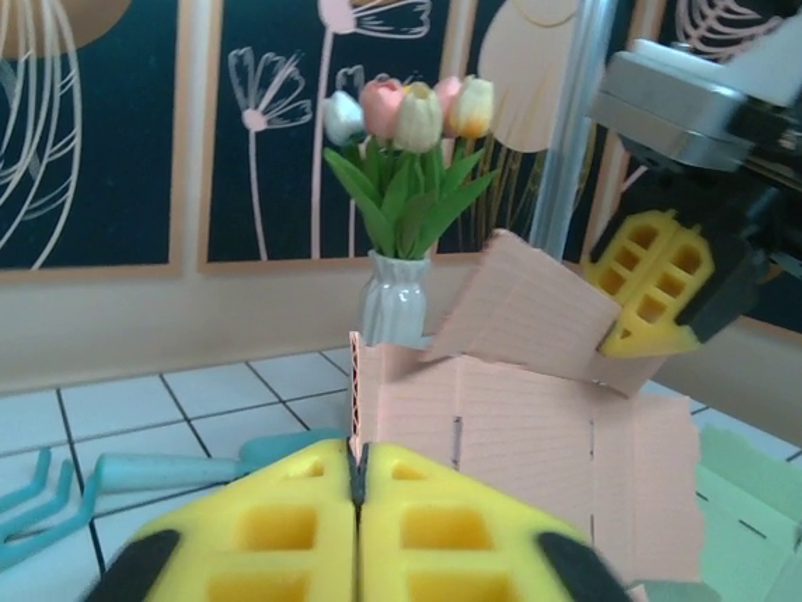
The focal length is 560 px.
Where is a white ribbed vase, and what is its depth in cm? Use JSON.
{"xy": [391, 303], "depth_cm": 46.4}
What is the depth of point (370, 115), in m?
0.40
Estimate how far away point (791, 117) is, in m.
0.16
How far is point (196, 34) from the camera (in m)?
0.56
